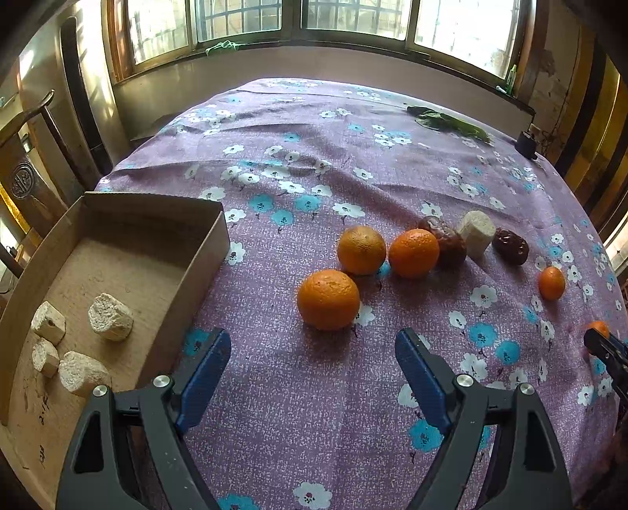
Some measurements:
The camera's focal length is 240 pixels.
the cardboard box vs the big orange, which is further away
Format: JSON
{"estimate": "cardboard box"}
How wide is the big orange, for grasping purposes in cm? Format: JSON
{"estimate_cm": 3.5}
